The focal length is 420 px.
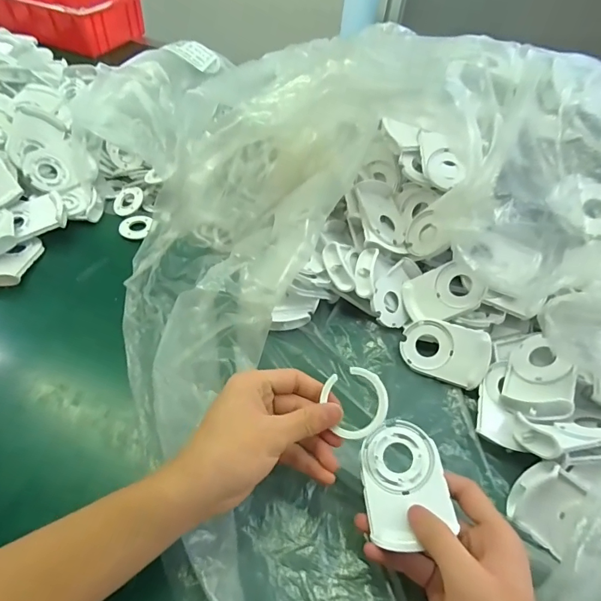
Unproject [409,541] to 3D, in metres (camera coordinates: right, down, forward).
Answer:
(0.072, 0.159, 0.275)

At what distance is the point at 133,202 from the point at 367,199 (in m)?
0.310

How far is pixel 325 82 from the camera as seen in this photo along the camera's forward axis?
401 mm

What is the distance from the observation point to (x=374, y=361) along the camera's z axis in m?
0.429

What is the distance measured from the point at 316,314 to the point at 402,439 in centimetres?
18.2

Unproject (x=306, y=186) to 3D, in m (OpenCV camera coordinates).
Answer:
(0.006, -0.123, 0.453)

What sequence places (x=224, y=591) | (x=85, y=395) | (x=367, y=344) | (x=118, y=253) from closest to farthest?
(x=224, y=591), (x=85, y=395), (x=367, y=344), (x=118, y=253)

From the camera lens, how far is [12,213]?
0.505 metres

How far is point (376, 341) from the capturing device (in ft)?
1.449

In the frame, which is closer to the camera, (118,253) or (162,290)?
(162,290)

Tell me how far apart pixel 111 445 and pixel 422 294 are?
33.5cm

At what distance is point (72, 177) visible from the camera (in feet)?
1.827

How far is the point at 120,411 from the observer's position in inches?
14.66

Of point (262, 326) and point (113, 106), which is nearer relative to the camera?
point (262, 326)

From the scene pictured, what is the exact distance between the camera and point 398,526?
28.0 cm

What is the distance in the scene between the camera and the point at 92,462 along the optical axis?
1.130 ft

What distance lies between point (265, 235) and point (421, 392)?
0.226 meters

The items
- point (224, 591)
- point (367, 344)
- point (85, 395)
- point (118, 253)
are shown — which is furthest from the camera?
point (118, 253)

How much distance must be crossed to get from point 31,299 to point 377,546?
421mm

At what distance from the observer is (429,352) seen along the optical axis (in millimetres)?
431

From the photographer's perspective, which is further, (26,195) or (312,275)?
(26,195)

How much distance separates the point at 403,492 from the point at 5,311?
1.418 ft

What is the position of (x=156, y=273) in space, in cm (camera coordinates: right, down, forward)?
(-16.1, -3.0, 46.9)
